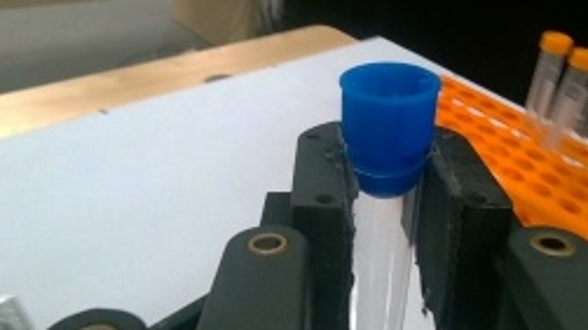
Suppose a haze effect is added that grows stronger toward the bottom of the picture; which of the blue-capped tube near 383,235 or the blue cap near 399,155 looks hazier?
the blue-capped tube
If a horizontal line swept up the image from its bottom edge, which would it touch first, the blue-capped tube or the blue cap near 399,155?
the blue-capped tube
